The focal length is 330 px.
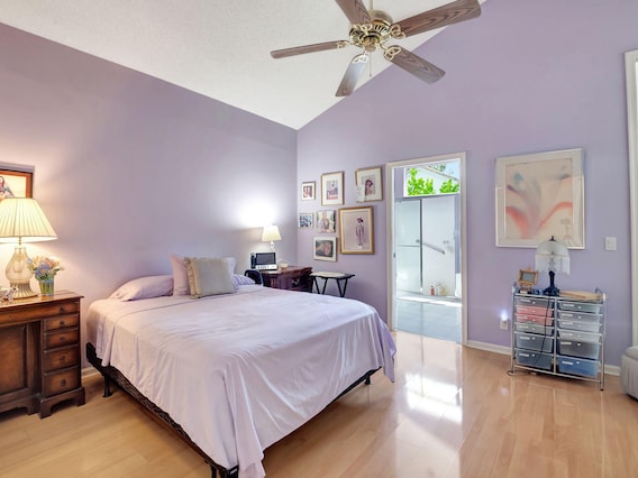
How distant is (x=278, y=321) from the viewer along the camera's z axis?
2.24 meters

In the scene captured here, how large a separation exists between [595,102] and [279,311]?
345 cm

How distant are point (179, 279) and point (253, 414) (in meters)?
1.93

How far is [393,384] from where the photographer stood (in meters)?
2.85

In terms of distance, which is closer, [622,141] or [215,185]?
[622,141]

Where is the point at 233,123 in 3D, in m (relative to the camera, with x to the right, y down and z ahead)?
(-1.13, -1.52, 4.34)

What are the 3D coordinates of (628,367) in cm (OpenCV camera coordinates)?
(244, 101, 258)

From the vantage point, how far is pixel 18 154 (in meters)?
2.71

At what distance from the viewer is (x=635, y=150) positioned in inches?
113

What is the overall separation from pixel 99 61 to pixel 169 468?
11.3ft

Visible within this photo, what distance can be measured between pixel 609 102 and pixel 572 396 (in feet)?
8.58

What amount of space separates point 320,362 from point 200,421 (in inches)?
30.7

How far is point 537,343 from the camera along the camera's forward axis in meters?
3.06

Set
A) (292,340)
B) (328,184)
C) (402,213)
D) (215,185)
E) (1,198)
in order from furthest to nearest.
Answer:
(402,213) → (328,184) → (215,185) → (1,198) → (292,340)

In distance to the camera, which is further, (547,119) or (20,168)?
(547,119)

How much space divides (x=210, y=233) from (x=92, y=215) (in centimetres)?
127

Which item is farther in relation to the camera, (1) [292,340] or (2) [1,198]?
(2) [1,198]

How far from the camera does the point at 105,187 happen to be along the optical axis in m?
3.17

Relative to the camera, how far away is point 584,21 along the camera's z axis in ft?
10.1

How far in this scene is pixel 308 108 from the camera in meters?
4.84

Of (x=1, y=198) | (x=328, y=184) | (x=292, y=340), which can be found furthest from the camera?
(x=328, y=184)

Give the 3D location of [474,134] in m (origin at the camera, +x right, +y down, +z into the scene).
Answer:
(1.75, -1.18, 3.70)

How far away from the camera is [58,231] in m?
2.88
